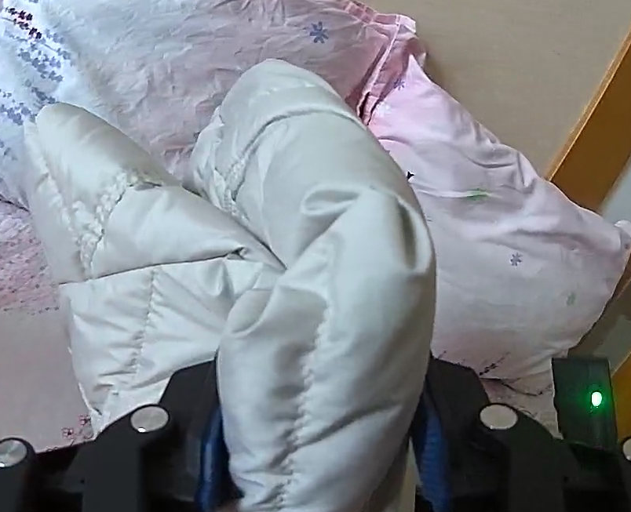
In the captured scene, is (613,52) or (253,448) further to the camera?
(613,52)

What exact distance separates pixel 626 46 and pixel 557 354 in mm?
539

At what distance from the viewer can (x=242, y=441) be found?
0.080m

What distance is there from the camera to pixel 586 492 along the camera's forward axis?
6.2cm

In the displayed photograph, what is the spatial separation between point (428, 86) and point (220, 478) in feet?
1.779

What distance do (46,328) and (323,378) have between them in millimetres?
339

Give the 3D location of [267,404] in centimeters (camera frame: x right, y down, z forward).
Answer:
(-0.8, 2.5, 7.9)

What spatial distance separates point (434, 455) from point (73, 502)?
6.2 cm

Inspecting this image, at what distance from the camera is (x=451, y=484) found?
0.068 meters

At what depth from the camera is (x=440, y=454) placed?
0.076m

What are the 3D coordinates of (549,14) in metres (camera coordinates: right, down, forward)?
(0.356, -0.360, 0.604)

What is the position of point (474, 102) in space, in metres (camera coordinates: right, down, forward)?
(0.230, -0.220, 0.649)

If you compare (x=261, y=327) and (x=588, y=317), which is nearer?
(x=261, y=327)

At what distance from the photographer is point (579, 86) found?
0.671m

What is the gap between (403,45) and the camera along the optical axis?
535 millimetres

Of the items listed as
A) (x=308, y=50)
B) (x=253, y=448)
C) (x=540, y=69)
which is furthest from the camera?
(x=540, y=69)

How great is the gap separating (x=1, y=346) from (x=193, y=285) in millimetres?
272

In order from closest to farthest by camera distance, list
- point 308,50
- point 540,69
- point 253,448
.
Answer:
point 253,448
point 308,50
point 540,69

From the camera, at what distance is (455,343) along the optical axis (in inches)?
24.42

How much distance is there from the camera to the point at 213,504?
0.238 ft

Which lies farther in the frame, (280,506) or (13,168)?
(13,168)

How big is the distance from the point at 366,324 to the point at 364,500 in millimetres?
37

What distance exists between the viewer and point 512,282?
614mm
